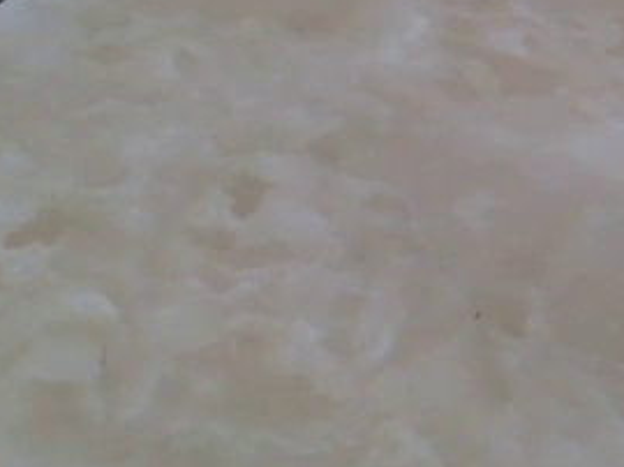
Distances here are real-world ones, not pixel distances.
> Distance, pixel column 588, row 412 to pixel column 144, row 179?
Roughly 12.0 cm.
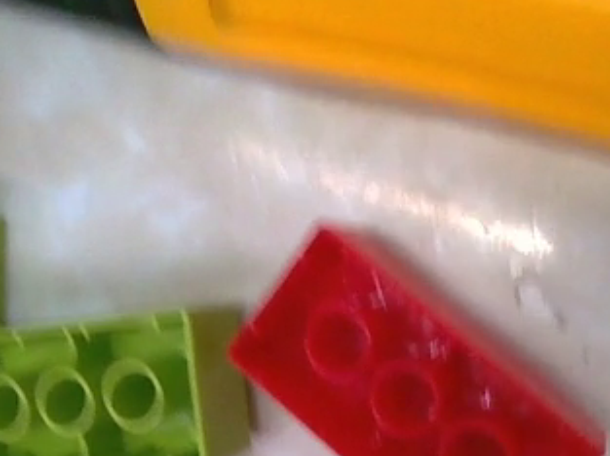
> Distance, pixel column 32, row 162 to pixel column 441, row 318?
Roughly 11.1 cm.
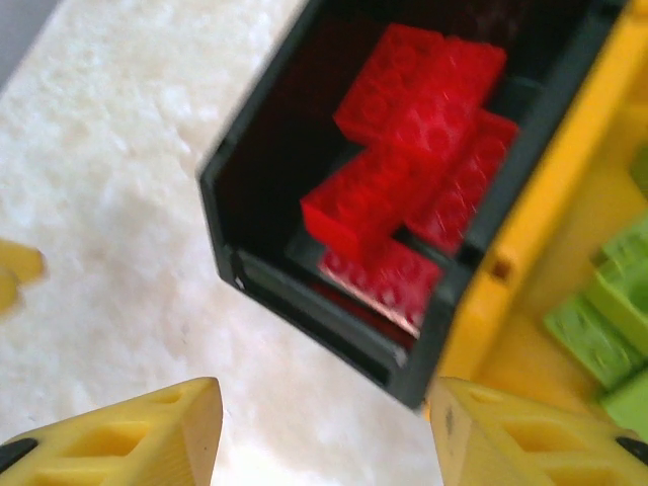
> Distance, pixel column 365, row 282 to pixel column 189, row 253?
Roughly 13.3 cm.
